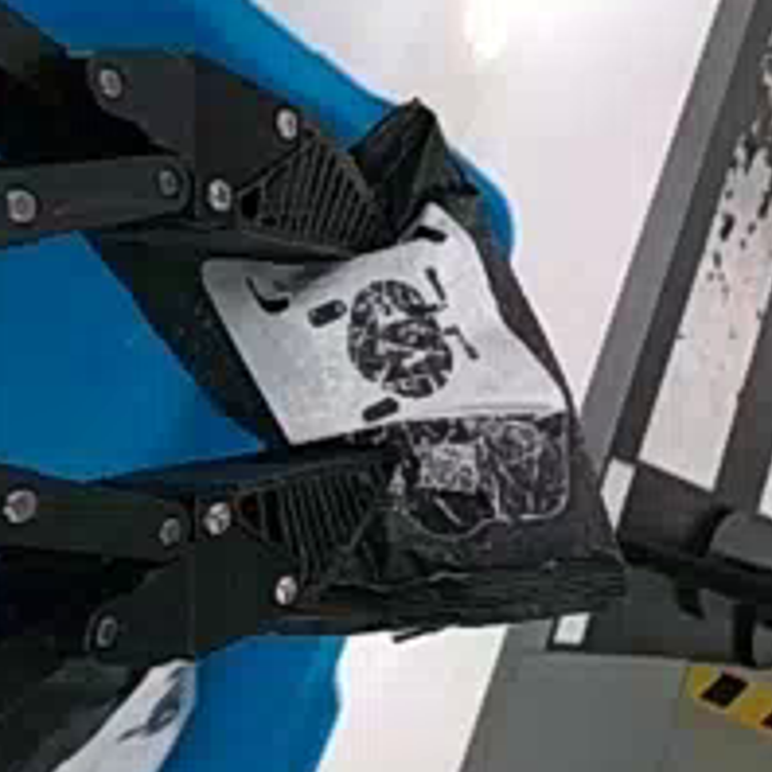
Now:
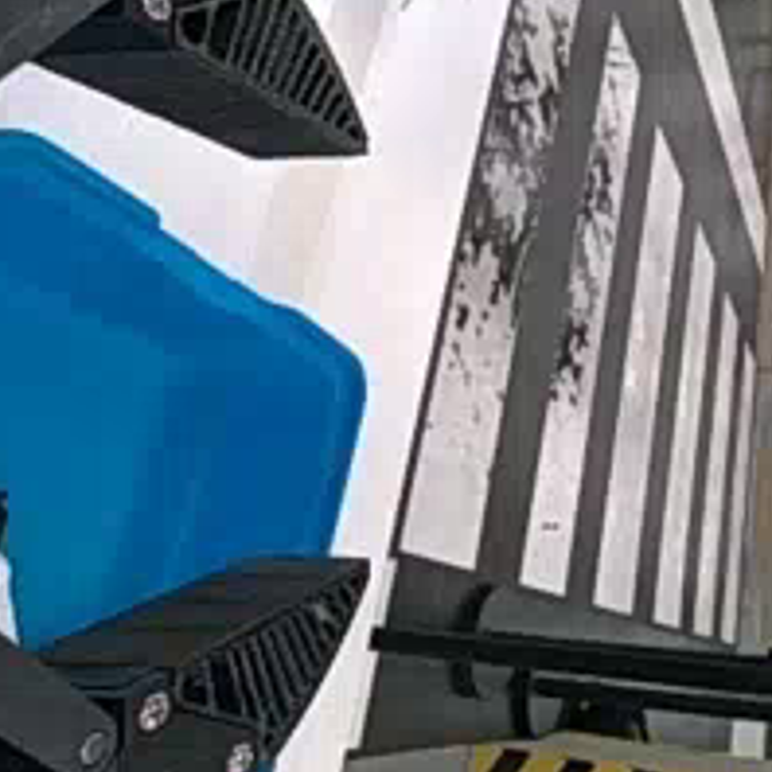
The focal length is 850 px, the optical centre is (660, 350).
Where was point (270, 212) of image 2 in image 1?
[433, 9]
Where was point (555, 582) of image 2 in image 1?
out of view
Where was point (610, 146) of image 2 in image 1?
out of view
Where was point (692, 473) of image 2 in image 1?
out of view
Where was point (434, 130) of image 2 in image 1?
out of view
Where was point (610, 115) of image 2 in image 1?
out of view
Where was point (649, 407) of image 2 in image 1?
out of view
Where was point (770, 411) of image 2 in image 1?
out of view
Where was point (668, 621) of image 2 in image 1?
out of view
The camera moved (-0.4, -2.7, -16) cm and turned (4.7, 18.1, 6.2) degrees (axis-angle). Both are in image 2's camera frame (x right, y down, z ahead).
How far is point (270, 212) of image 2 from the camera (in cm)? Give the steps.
In image 1: (433, 9)
Lens distortion: small
Corrected for the turn = (433, 9) rotated by (-4.7, -18.1, -6.2) degrees = (81, 87)
Parallax in x = 81 - 270 = -189 px
Pixels from centre = 81 - 660 = -579 px
Depth = (focal length × move right - pixels from centre × move ahead) / parallax = (850 × (-0.4) - (-579) × (-16)) / (-189) = (-340 - 9264) / (-189) = -9604 / (-189) = 50.8 cm
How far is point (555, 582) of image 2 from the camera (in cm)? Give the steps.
In image 1: out of view, so can't triangulate
Depth ≈ 297.3 cm
